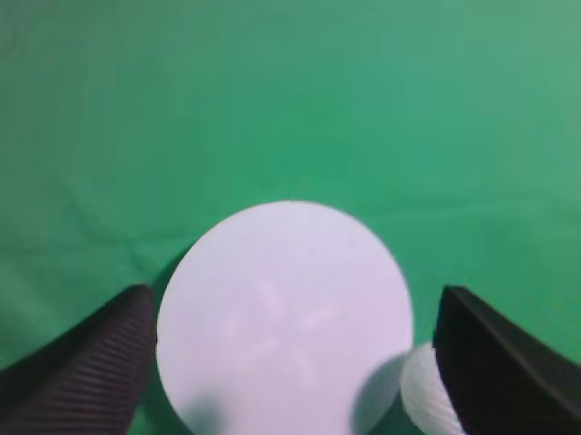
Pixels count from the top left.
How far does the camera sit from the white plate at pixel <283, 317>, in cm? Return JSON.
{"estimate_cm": 20.4}
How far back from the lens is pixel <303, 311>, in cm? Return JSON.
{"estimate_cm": 20.4}
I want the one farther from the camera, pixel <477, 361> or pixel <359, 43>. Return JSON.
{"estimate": "pixel <359, 43>"}
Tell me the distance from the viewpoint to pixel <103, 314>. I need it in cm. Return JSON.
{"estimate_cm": 9.7}
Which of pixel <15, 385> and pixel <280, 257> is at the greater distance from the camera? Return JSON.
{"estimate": "pixel <280, 257>"}
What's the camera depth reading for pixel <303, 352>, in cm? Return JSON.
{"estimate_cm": 20.3}
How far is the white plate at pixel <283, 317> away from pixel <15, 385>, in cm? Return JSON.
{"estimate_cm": 14.0}
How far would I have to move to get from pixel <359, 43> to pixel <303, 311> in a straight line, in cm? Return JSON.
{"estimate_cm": 13.0}
